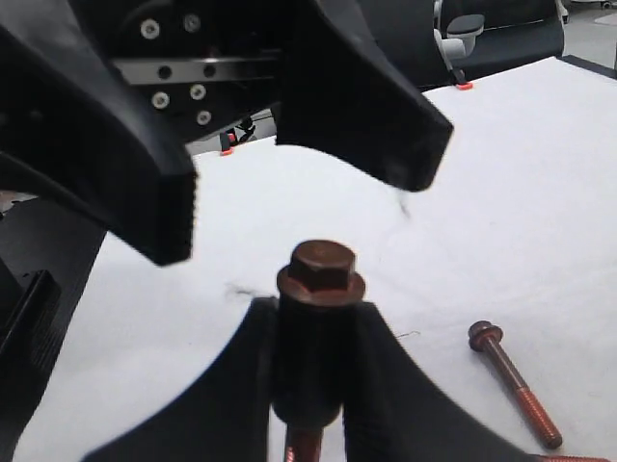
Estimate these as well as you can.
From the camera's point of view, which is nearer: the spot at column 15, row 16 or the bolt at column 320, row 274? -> The spot at column 15, row 16
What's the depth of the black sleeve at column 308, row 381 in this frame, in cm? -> 11 cm
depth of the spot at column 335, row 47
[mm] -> 133 mm
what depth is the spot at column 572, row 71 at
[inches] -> 23 in
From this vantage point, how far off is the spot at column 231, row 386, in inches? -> 3 in
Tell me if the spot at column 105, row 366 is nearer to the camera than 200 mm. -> Nope
